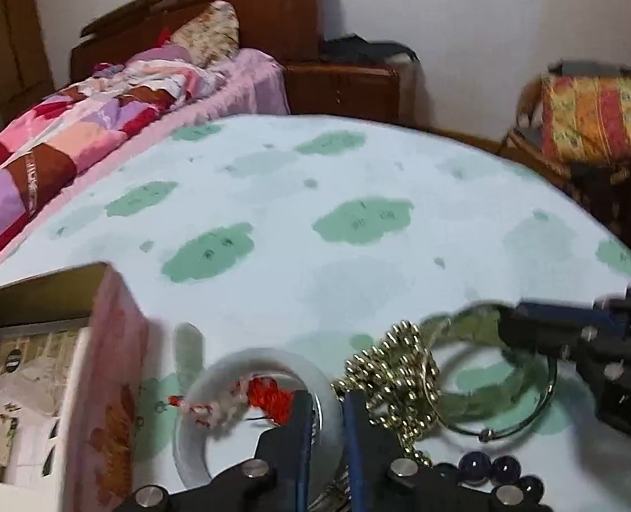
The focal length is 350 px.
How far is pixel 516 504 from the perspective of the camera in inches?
2.02

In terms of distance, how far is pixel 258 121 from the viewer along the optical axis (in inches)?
15.29

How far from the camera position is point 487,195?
0.813 ft

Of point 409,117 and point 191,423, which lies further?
point 409,117

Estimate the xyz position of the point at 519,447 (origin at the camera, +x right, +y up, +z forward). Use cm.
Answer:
(8.9, -8.0, 11.4)

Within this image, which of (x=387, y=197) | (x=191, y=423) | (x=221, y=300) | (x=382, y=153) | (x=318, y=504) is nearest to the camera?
(x=318, y=504)

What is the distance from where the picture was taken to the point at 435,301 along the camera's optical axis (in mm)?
181

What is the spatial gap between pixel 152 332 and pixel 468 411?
0.17 metres

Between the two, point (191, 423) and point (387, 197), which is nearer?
point (191, 423)

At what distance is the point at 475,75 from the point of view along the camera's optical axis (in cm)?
145.4

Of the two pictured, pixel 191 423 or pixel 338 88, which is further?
pixel 338 88

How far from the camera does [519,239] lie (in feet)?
0.69

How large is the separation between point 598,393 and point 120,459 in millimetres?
188

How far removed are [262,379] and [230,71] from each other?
1520 millimetres

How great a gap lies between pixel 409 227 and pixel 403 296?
0.198 ft

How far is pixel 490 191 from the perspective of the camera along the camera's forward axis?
0.825 feet

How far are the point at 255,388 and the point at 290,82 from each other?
1.59 meters

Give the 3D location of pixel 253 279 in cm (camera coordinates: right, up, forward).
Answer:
(-3.7, -1.4, 20.4)

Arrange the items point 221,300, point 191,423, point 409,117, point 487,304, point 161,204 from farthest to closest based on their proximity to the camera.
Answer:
point 409,117
point 161,204
point 221,300
point 487,304
point 191,423

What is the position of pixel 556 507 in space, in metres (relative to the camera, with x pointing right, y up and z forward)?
(0.102, -0.100, 0.088)

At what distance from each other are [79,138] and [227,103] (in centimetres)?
56.0

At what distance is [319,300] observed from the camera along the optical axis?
0.19 metres

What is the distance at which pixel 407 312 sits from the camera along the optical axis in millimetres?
177
